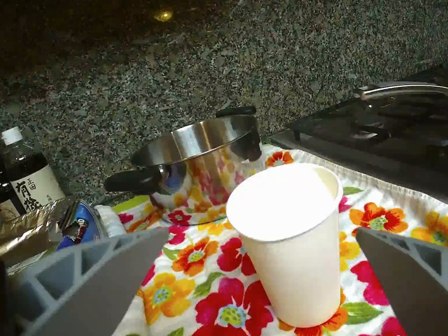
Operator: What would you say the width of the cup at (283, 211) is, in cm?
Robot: around 6.5 cm
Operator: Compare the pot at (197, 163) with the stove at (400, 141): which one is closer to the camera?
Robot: the pot
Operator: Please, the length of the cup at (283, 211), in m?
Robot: around 0.123 m
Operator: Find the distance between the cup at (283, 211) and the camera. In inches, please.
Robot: around 9.0 in
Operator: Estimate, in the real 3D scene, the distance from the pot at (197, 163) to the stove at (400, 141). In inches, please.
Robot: around 12.4 in
